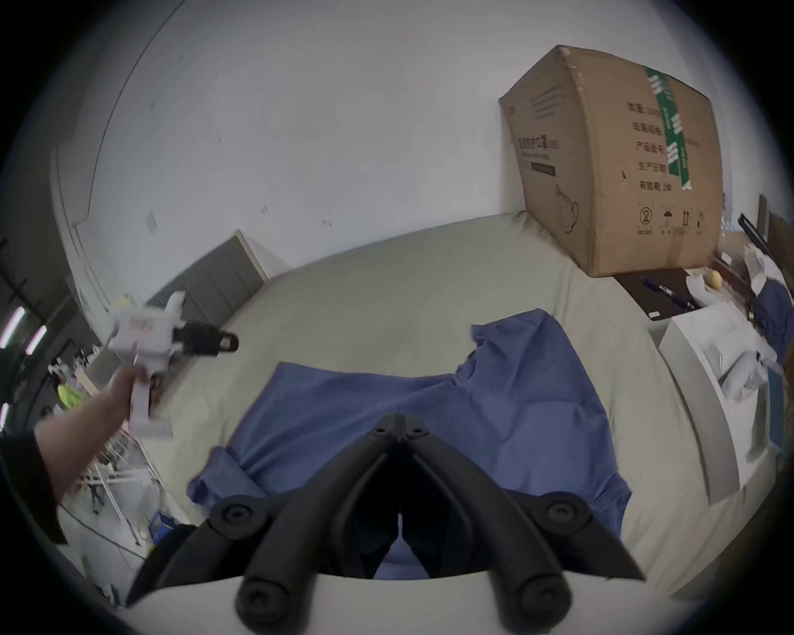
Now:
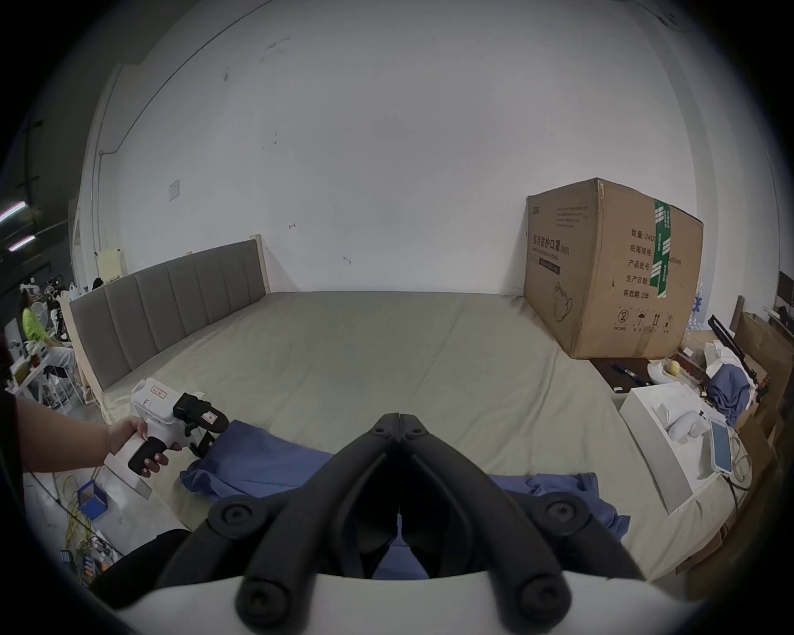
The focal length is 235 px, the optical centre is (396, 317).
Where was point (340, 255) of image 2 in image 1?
[319, 220]
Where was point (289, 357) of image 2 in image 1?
[278, 345]
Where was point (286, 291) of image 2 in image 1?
[281, 273]
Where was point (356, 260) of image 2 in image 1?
[336, 220]
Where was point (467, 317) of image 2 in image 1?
[461, 249]
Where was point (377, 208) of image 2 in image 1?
[339, 160]
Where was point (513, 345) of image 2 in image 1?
[516, 272]
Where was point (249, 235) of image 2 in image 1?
[229, 233]
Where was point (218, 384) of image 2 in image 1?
[220, 392]
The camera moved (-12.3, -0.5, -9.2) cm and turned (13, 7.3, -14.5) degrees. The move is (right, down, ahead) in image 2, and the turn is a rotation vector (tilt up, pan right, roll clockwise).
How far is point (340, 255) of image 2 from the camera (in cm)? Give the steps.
Same point in image 1: (319, 220)
Lens distortion: too large to triangulate
Depth: about 122.4 cm
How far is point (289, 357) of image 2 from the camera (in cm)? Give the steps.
Same point in image 1: (278, 345)
Lens distortion: too large to triangulate
Depth: about 63.0 cm
